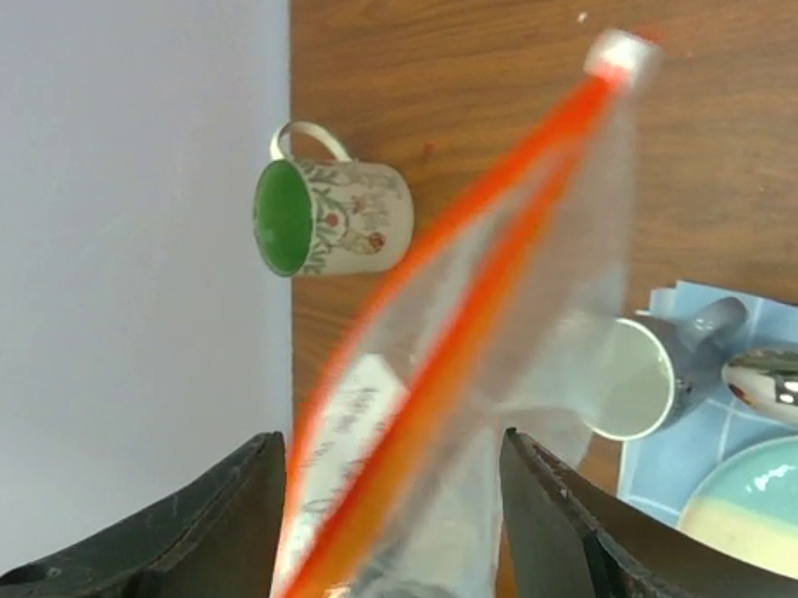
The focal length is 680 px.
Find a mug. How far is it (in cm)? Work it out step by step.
Position in the image: (335, 216)
Edge pixels: (254, 198), (411, 198)
Span in the image = 411 - 254 = 157 px
Actual span ~ 14.2 cm
Depth = focal length * actual span / span in the image = 680 * 14.2 / 157 = 61.5 cm
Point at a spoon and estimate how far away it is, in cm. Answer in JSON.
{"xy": [791, 386], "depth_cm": 36.2}
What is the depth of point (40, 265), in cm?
66.4
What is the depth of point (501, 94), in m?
0.523
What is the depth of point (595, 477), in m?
0.504
